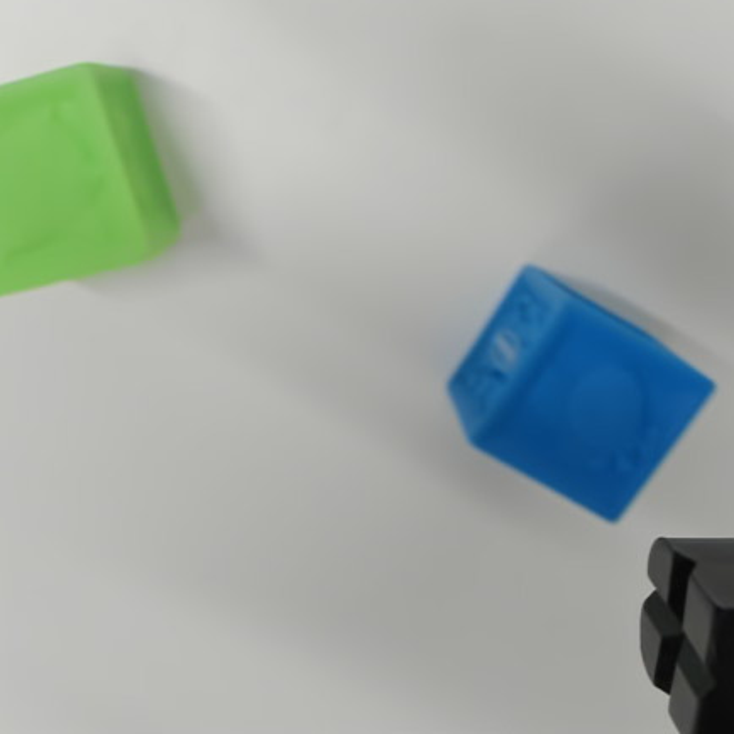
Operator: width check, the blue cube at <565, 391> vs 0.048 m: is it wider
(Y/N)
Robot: Y
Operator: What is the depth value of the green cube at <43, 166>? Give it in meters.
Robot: It's roughly 0.239 m from the lens.
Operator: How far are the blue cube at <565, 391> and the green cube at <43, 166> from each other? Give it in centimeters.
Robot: Around 16.5 cm.
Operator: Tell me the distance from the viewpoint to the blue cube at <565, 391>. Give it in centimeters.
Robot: 25.7 cm, roughly.
